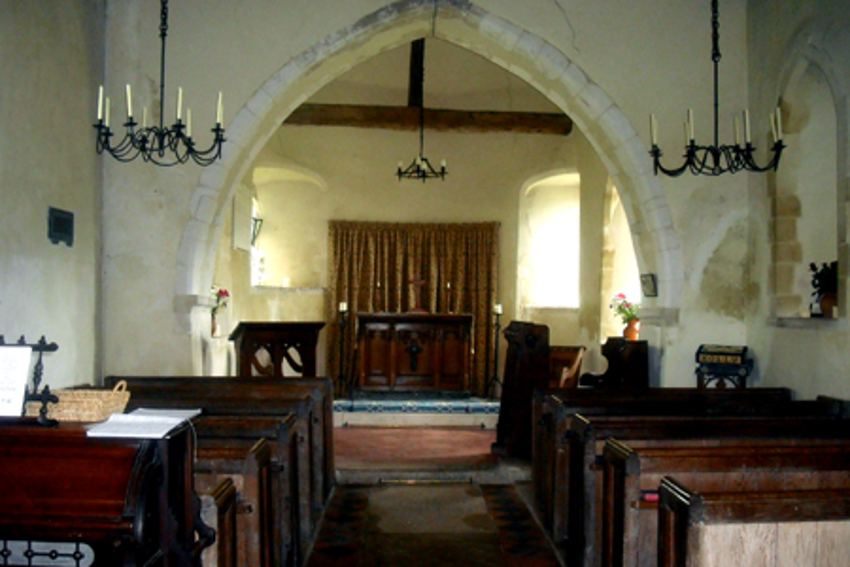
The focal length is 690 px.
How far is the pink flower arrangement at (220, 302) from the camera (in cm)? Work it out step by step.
Opposite edges: (217, 287), (215, 315)
Actual size: about 29.2 cm
Apparent size = sqrt((217 - 215)^2 + (315 - 287)^2) = 28 px
Distance = focal length * actual size / apparent size = 690 * 29.2 / 28 = 719.6 cm
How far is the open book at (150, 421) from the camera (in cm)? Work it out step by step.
Opposite edges: (86, 433), (201, 409)
Actual size: about 31.1 cm
Apparent size = sqrt((201 - 86)^2 + (433 - 409)^2) = 117 px
Distance = focal length * actual size / apparent size = 690 * 31.1 / 117 = 183.4 cm
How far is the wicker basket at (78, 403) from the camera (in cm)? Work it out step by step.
Opposite edges: (25, 412), (130, 397)
Actual size: about 30.3 cm
Apparent size = sqrt((130 - 25)^2 + (412 - 397)^2) = 106 px
Distance = focal length * actual size / apparent size = 690 * 30.3 / 106 = 197.2 cm
